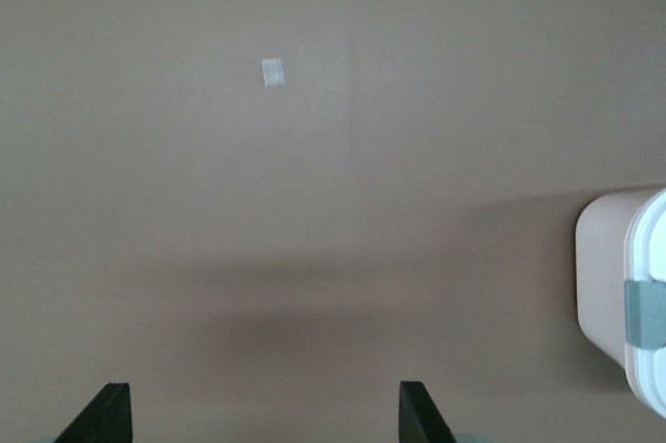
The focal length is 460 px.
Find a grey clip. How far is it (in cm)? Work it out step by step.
Position in the image: (644, 297)
Endpoints: (645, 281), (645, 348)
Size in the image = 348 − 281 = 67 px
Real size ≈ 6.3 cm
Depth = focal length × real size ÷ size in the image = 460 × 6.3 ÷ 67 = 43.3 cm
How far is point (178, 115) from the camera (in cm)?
54.5
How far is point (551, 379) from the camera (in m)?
0.587
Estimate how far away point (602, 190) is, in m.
0.550
